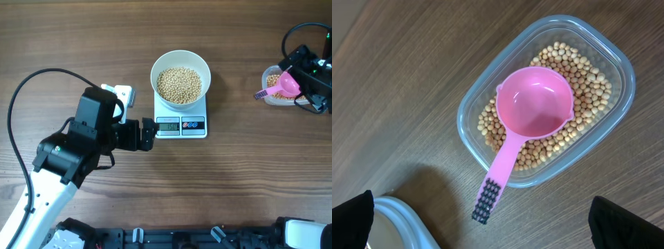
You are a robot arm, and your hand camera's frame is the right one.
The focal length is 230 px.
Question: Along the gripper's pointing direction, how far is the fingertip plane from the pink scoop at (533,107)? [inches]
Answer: 6.0 inches.

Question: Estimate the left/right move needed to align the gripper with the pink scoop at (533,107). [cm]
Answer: Right by 5.3 centimetres.

